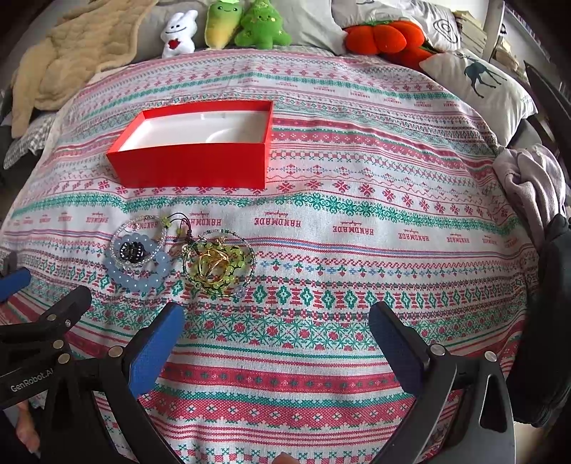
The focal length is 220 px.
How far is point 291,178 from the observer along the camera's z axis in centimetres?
22.9

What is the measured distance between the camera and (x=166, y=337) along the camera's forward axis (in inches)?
3.24

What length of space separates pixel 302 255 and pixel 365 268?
5.9cm

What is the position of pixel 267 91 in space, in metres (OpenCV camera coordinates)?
(-0.020, -0.262, 0.319)

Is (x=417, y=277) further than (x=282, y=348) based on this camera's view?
Yes

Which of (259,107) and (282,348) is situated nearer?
(282,348)

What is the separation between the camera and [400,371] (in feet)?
0.218

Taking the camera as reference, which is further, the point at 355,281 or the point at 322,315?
the point at 355,281

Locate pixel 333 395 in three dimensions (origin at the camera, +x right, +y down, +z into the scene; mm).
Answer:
(38, 109, 124)

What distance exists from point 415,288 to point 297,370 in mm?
130

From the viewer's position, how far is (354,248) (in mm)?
190

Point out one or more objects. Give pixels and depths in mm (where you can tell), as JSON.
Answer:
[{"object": "deer pillow", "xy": [478, 82]}, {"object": "blue bead bracelet", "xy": [137, 280]}, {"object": "patterned cloth", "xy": [357, 221], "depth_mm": 201}, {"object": "beige blanket", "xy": [78, 46]}, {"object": "orange plush", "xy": [382, 36]}]

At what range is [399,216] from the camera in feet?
0.693

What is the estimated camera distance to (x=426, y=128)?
30.7 cm

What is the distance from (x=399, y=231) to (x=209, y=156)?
199 millimetres

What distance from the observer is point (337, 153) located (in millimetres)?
250

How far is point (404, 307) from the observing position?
16.0 cm

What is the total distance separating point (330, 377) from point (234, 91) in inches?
15.99
